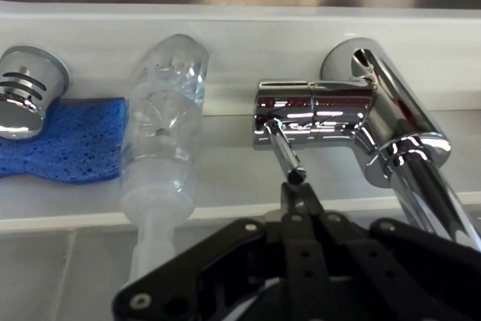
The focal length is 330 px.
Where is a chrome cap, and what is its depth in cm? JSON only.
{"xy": [21, 93], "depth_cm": 20.8}
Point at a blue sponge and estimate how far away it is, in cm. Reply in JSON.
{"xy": [59, 142], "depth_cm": 23.4}
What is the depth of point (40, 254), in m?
0.217
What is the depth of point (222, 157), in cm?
26.9
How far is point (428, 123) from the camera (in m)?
0.197
